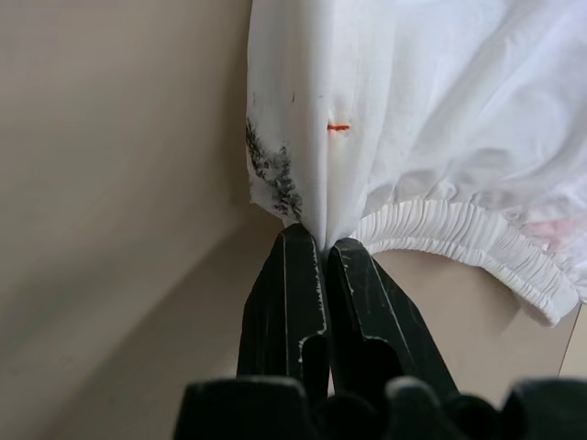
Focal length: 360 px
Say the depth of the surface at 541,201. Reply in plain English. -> Estimated at 13.9 centimeters.
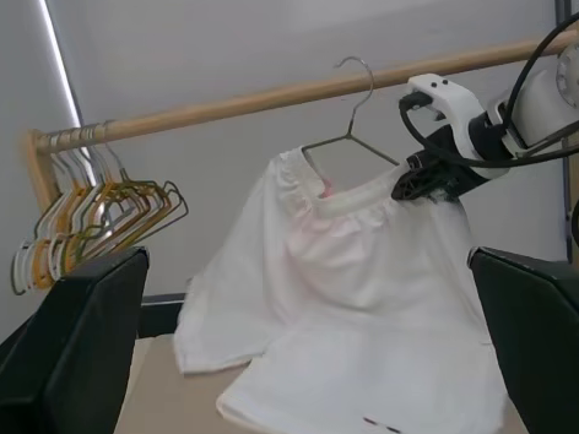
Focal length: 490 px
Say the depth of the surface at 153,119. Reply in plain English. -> Estimated at 67.9 centimeters.
